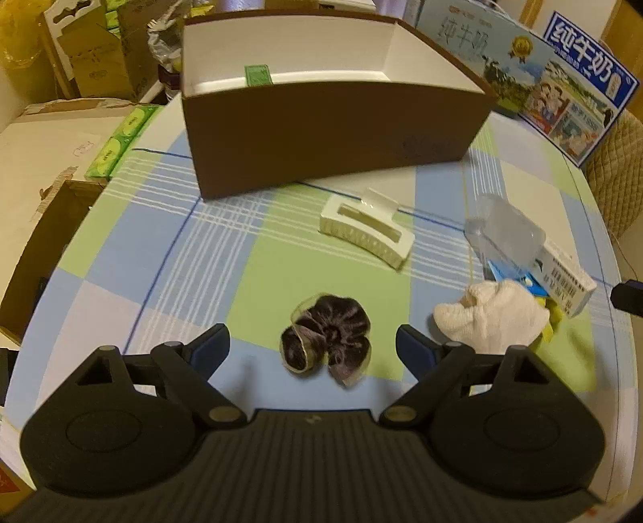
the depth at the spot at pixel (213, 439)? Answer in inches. 2.0
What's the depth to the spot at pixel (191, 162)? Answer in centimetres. 30.6
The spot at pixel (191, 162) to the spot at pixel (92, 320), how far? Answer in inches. 7.8
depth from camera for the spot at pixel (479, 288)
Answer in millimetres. 212
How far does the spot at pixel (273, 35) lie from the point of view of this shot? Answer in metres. 0.349
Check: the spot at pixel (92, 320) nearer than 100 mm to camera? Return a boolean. False
